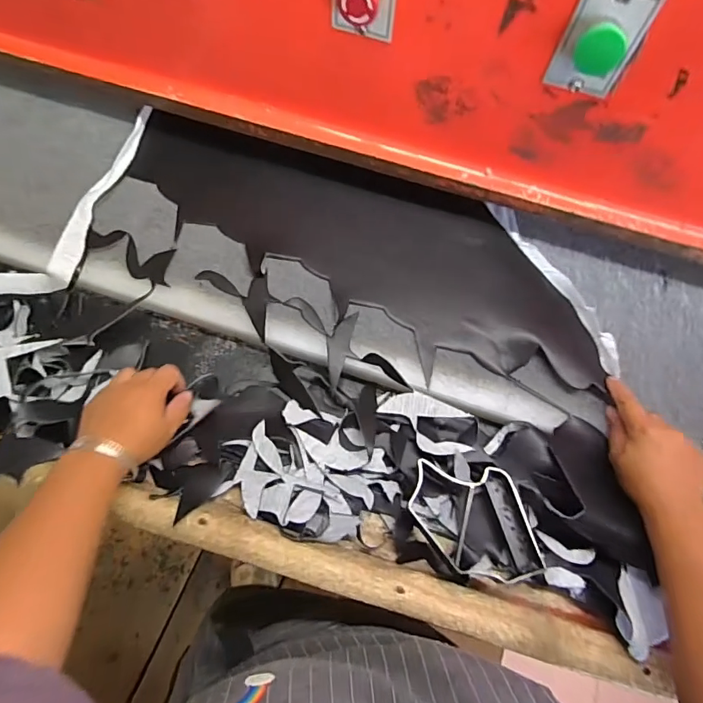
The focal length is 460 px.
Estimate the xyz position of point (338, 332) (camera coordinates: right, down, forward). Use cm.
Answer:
(-1.5, -2.3, 55.3)

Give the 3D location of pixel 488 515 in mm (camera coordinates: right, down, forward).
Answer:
(145, 173, 489)

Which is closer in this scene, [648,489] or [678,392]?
[648,489]

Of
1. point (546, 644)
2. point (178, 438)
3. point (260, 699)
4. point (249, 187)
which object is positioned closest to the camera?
point (260, 699)

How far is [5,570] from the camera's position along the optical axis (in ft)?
1.132

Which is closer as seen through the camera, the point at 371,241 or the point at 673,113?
the point at 673,113

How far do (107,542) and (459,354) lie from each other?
116.4 cm

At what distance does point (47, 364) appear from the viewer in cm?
53.1

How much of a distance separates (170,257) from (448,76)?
0.379m

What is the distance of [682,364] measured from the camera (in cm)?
55.5

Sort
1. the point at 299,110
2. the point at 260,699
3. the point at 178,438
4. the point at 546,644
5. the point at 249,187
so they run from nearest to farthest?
1. the point at 260,699
2. the point at 546,644
3. the point at 178,438
4. the point at 299,110
5. the point at 249,187

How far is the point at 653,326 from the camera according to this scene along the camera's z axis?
573 mm

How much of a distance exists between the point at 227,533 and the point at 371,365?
23.3 cm

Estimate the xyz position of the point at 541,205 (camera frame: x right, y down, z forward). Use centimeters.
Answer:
(22.7, -17.4, 55.1)

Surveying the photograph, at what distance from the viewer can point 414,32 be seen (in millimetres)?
439

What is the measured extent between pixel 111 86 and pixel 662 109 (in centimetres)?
65.0

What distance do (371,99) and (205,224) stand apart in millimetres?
256

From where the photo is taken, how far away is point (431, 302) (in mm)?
684

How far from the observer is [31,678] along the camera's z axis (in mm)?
296

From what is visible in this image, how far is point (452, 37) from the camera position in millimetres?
433

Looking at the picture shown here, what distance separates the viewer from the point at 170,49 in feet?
1.778

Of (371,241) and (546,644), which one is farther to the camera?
(371,241)

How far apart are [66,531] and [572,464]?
0.490 metres
